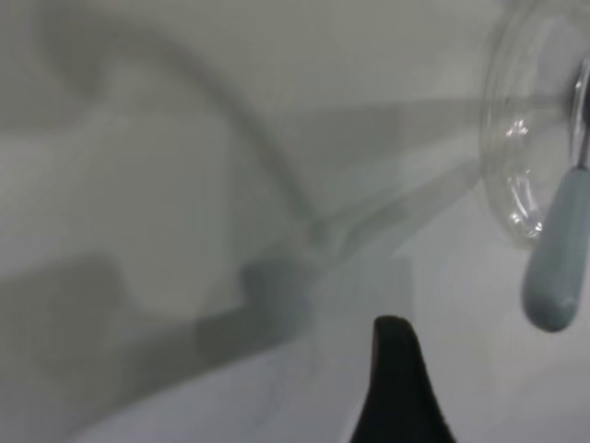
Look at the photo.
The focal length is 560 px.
Q1. Taking depth into account, what's the distance between the spot at pixel (x=237, y=202) and the spot at pixel (x=295, y=89)?
A. 4.8 cm
B. 3.0 cm
C. 12.3 cm
D. 7.7 cm
A1. B.

Q2. Which one is more in the foreground, the spot at pixel (x=307, y=353) or the spot at pixel (x=237, y=202)?
A. the spot at pixel (x=237, y=202)
B. the spot at pixel (x=307, y=353)
A2. A.

Q3. What's the distance to the spot at pixel (x=224, y=340) from the camera position?
A. 6.8 cm
B. 12.8 cm
A3. B.

Q4. depth of the spot at pixel (x=454, y=84)
A. 30.4 cm
B. 16.9 cm
C. 54.8 cm
A4. B.

Q5. How far is the spot at pixel (x=283, y=266) from me, looking through this camera?
A. 6.6 cm
B. 13.6 cm
A5. B.

Q6. What depth does the camera see the spot at pixel (x=295, y=89) at?
A. 6.1 cm
B. 61.2 cm
C. 28.3 cm
D. 13.1 cm
A6. D.

Q7. How far does the spot at pixel (x=430, y=244) lie from the point of view of this shot?
A. 24.5 cm
B. 17.4 cm
C. 12.3 cm
A7. B.

Q8. dist the spot at pixel (x=283, y=266) to the spot at pixel (x=224, y=340)?
A8. 2.2 cm

